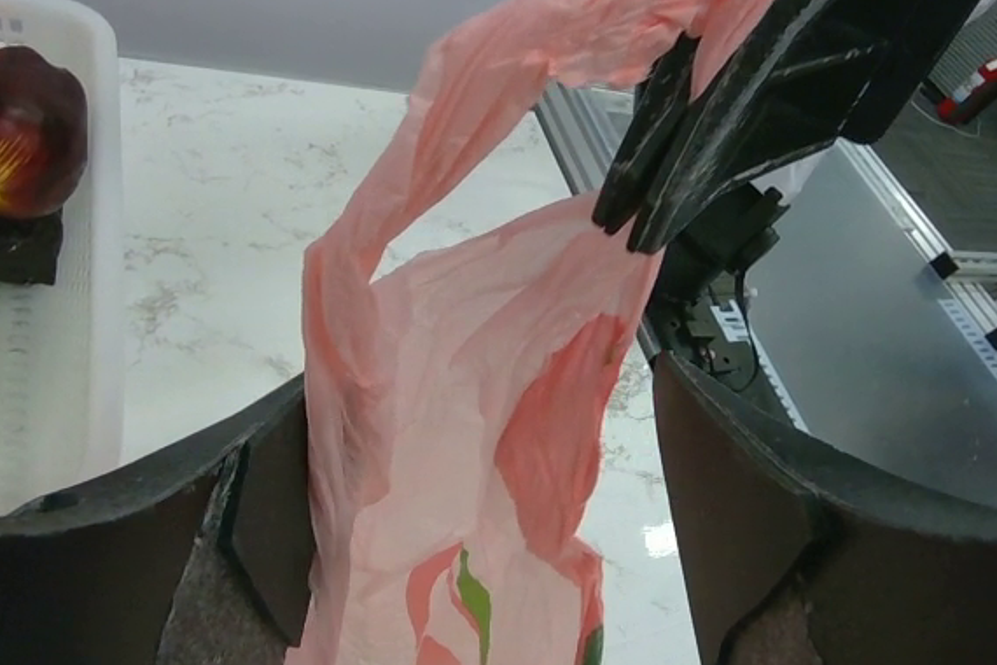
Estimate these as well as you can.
Prompt: In this wrist-cam shot, is the white basket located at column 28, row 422 on the left or the right side of the fingers?
a) right b) left
Response: b) left

Prompt: How far does the TCP still need to travel forward to reach the level of the white basket?
a) 0.197 m b) 0.096 m c) 0.047 m
Response: b) 0.096 m

